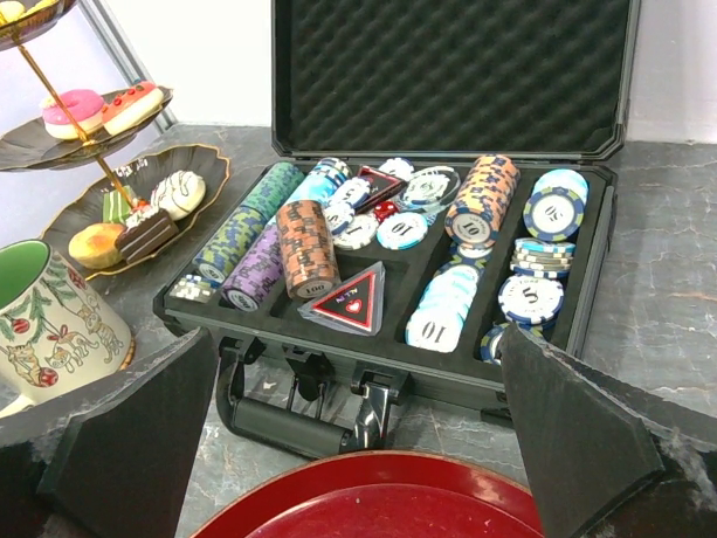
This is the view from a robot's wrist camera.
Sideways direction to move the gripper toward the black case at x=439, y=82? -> Right.
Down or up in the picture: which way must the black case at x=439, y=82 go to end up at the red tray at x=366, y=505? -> Down.
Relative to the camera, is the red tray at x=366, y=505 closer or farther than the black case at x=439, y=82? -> Closer.
